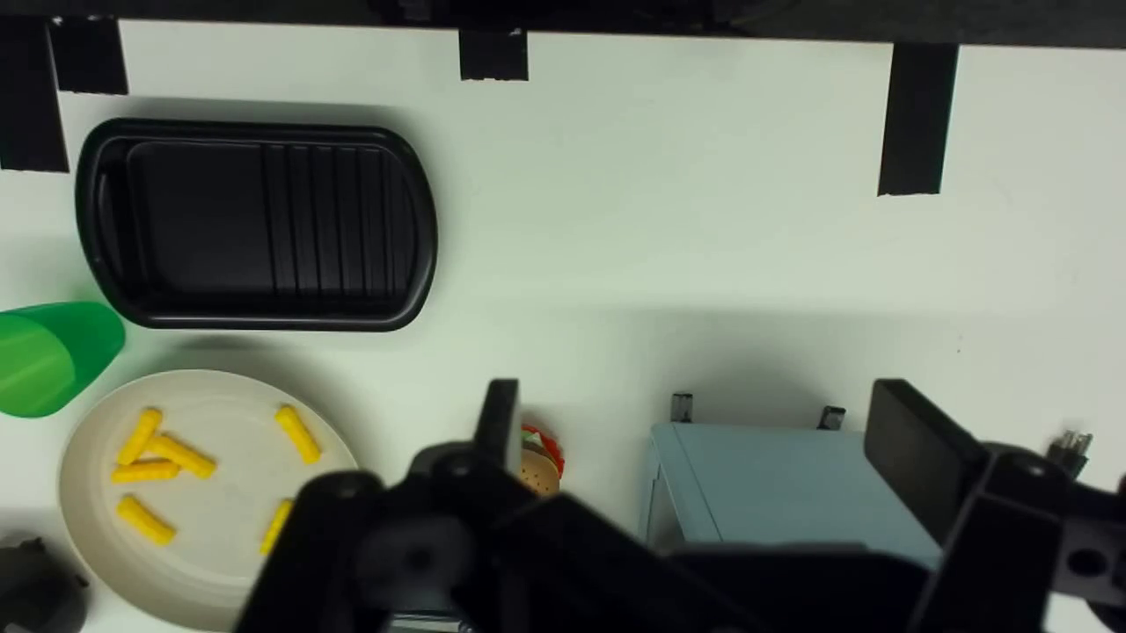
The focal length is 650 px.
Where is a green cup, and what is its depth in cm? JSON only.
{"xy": [84, 343], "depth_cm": 46.1}
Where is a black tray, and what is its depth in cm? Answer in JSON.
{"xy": [203, 221], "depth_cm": 49.5}
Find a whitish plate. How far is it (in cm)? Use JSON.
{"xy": [224, 505], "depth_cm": 56.6}
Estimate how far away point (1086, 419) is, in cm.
57.9
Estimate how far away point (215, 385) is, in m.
0.53
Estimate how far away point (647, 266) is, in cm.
52.2
